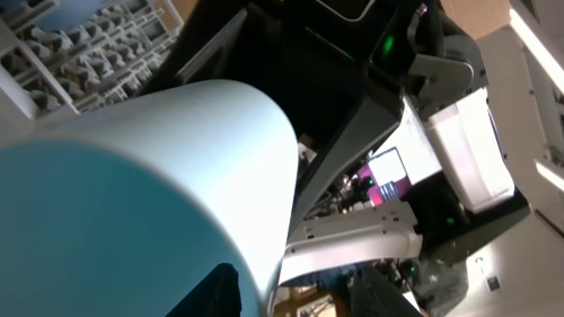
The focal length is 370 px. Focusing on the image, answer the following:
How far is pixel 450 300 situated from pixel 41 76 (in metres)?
2.08

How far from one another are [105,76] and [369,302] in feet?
1.98

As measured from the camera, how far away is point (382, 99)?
0.513 feet

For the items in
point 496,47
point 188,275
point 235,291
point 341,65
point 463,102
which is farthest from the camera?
point 496,47

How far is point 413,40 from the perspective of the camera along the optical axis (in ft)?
0.80

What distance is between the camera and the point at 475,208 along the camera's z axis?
0.39 m

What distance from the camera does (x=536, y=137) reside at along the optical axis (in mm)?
3726

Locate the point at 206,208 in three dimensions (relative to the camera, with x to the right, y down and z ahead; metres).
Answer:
(-0.014, 0.009, 0.070)

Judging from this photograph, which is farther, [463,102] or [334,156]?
[463,102]

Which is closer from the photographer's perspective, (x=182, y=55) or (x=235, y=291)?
(x=235, y=291)

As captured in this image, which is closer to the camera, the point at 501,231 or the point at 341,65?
the point at 341,65

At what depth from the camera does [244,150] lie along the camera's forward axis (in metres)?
0.09

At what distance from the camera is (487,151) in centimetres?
34.2

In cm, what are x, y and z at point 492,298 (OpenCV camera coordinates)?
(259.9, 172.8, 442.8)

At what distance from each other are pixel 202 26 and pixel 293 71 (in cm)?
4.3

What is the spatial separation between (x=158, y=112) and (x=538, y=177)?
15.614ft

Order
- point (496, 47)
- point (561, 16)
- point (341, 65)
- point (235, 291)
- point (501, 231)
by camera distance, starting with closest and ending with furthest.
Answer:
point (235, 291)
point (341, 65)
point (501, 231)
point (561, 16)
point (496, 47)

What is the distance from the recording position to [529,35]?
284.4 centimetres

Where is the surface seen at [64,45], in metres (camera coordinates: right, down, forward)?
(-0.301, -0.156, 0.512)

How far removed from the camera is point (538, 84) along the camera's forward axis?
3.50 m

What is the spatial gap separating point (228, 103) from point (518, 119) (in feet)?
14.26

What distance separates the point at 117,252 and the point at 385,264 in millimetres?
1720

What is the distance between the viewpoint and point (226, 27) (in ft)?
0.51
